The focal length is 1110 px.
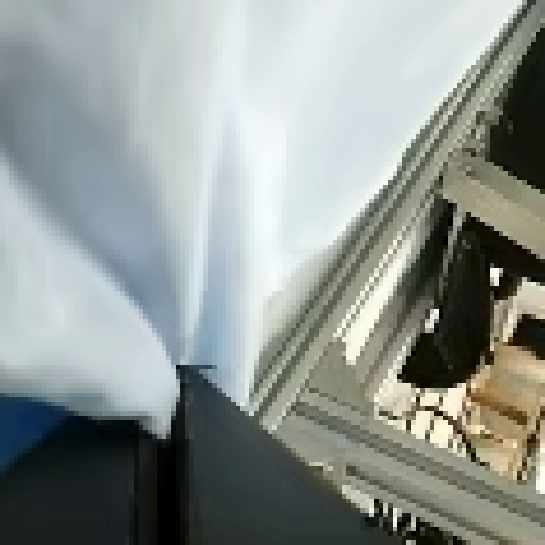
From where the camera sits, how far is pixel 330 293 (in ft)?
1.50

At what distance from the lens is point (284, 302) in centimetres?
41.0

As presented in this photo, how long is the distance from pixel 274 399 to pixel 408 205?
0.442 feet

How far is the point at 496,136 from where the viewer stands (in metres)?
0.59

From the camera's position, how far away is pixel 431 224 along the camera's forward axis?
2.015 feet

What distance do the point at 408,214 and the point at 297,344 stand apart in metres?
0.10

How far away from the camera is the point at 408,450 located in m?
0.41

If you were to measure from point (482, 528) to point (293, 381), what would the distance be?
0.284 feet

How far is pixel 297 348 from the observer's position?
0.44 metres

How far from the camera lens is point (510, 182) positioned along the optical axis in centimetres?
54.6

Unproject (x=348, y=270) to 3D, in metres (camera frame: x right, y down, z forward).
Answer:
(0.032, -0.001, 0.474)

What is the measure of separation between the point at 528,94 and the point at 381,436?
254 mm

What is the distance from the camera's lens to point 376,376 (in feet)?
1.93

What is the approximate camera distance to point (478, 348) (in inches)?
26.75

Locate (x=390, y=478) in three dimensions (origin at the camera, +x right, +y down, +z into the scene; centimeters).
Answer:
(4.2, 7.4, 40.5)

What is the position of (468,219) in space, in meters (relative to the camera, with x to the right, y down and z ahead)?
(0.109, -0.030, 0.632)
